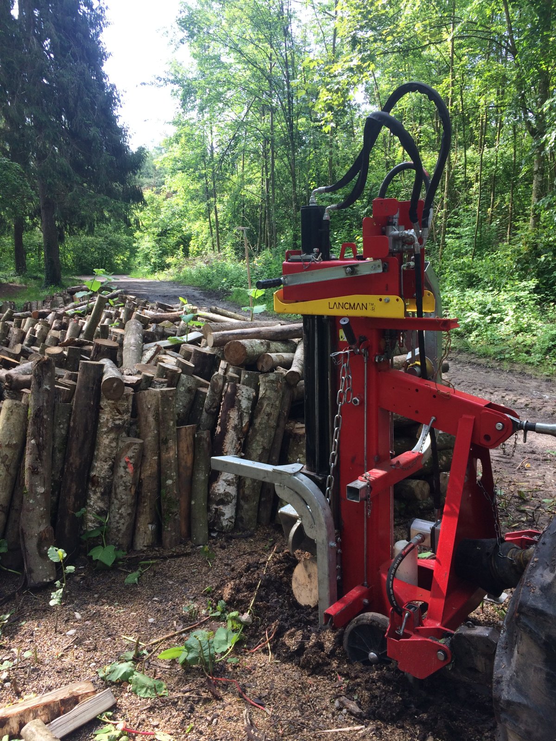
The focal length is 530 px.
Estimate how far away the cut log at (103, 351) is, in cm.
566.8
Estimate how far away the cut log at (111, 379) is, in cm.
403.1
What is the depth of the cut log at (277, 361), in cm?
482.8
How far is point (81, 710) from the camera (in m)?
2.54
